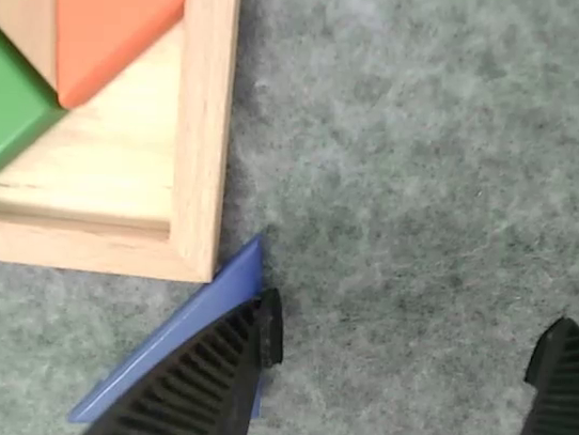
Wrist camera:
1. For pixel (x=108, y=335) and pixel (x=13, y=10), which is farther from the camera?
pixel (x=108, y=335)
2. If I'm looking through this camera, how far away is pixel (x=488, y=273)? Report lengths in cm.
13 cm
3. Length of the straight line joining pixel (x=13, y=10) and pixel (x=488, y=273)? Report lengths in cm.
13 cm
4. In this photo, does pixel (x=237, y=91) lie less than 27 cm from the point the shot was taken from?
yes
